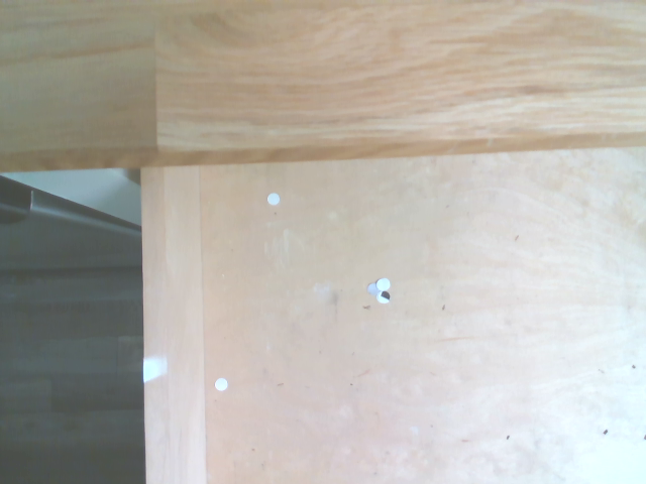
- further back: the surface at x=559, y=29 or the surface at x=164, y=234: The surface at x=164, y=234.
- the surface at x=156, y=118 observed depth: 20.7 cm.
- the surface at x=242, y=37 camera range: 20.9 cm.
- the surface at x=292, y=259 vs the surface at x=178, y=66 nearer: The surface at x=178, y=66.
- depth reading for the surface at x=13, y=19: 21.1 cm.
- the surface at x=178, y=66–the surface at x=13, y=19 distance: 5.9 cm.
